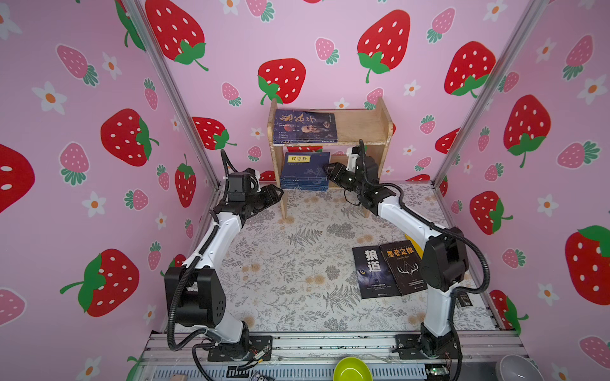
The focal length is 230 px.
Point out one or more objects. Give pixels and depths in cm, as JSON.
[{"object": "dark blue portrait cover book", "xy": [290, 126], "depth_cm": 78.7}, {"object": "black antler cover book", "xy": [400, 257], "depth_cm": 94.4}, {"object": "black wolf cover book", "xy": [375, 280], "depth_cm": 88.6}, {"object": "small black card box", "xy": [465, 301], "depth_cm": 83.4}, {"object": "aluminium base rail", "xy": [164, 356], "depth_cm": 74.1}]
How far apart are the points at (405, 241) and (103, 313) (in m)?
1.038
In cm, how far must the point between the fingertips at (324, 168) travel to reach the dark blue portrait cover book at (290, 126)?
19.3
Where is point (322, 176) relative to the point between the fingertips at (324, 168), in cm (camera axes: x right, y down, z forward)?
-0.8, 3.1, -0.4
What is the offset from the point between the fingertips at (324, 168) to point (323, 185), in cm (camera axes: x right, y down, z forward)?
-0.5, 6.0, 3.0
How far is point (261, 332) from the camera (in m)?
0.796
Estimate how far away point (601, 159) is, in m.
0.551
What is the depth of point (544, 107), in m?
0.688
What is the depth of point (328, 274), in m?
0.921
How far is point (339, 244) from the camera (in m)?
1.005
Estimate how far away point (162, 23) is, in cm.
74.3
